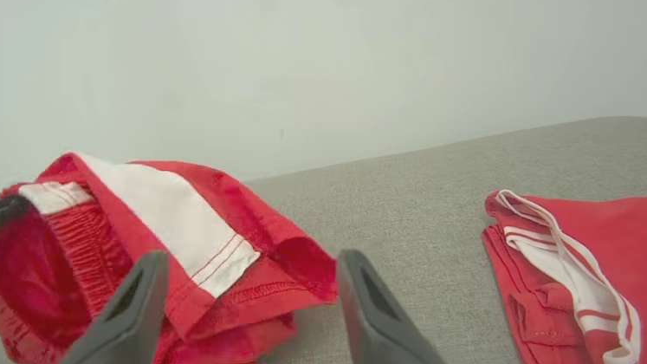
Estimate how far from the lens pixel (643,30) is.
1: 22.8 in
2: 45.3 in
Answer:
1
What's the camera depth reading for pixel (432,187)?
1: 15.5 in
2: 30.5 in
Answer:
1
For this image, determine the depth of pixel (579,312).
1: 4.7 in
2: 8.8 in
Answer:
2
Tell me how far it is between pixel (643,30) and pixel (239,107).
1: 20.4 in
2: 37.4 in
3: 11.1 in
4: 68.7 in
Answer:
1
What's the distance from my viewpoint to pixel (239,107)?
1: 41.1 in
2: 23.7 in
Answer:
2
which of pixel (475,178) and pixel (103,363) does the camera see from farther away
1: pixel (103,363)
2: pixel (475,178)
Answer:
2
